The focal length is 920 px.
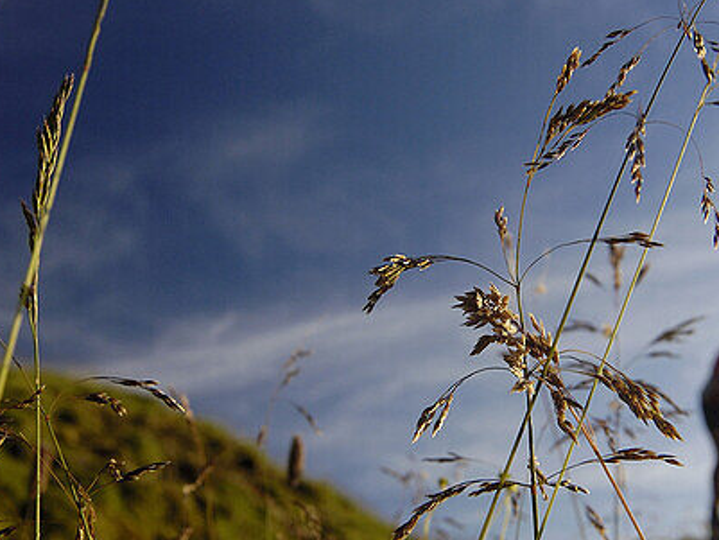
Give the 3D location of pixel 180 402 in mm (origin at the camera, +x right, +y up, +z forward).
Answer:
(-243, -191, 1331)

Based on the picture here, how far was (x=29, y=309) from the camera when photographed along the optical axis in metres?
1.17

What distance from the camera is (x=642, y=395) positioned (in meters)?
1.13

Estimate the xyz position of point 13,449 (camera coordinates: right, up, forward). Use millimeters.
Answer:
(-520, -282, 1490)

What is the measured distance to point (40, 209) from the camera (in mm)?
1157

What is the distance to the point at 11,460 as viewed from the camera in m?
7.38

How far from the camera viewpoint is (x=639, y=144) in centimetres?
141

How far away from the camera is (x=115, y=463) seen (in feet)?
4.59

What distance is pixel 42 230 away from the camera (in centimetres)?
110

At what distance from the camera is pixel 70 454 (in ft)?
10.9

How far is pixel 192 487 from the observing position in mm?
1964
